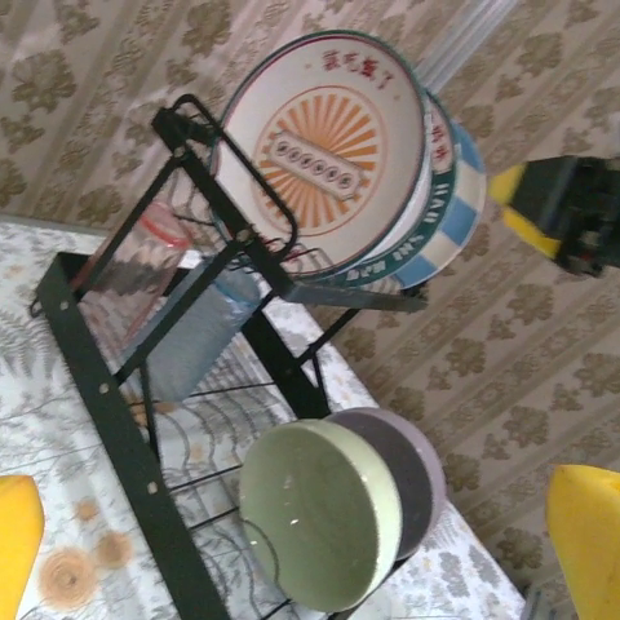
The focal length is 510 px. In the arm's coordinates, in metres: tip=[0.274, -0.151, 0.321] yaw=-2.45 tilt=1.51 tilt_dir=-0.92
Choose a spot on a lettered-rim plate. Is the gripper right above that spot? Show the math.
Lettered-rim plate: pixel (441, 162)
Spot straight below the gripper: below the image
Gap right in the image ≈ 0.118 m
Gap up in the image ≈ 0.357 m
Image right, in the arm's axes = (cos(yaw), sin(yaw)) = (cos(-2.45), sin(-2.45)) = (-0.770, -0.638)
Image up, in the arm's axes = (-sin(yaw), cos(yaw)) = (0.638, -0.770)
Move = gap right × image right + gap up × image up = 0.118 × (-0.770, -0.638) + 0.357 × (0.638, -0.770) = (0.137, -0.350) m
Target = tip + move = (0.274, -0.151) + (0.137, -0.350) = (0.411, -0.501) m
Length of the move = √(0.137² + (-0.350)²) = 0.376 m
Lined up (within 0.02 m)? 0.376 ≥ 0.02, so no
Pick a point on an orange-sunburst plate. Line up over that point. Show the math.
Orange-sunburst plate: pixel (336, 149)
Spot straight below the gripper: below the image
Gap right in the image ≈ 0.040 m
Gap up in the image ≈ 0.348 m
Image right, in the arm's axes = (cos(yaw), sin(yaw)) = (cos(-2.45), sin(-2.45)) = (-0.770, -0.638)
Image up, in the arm's axes = (-sin(yaw), cos(yaw)) = (0.638, -0.770)
Move = gap right × image right + gap up × image up = 0.040 × (-0.770, -0.638) + 0.348 × (0.638, -0.770) = (0.191, -0.293) m
Target = tip + move = (0.274, -0.151) + (0.191, -0.293) = (0.465, -0.444) m
Length of the move = √(0.191² + (-0.293)²) = 0.350 m
Lined up before the move (within 0.02 m)? 0.350 ≥ 0.02, so no
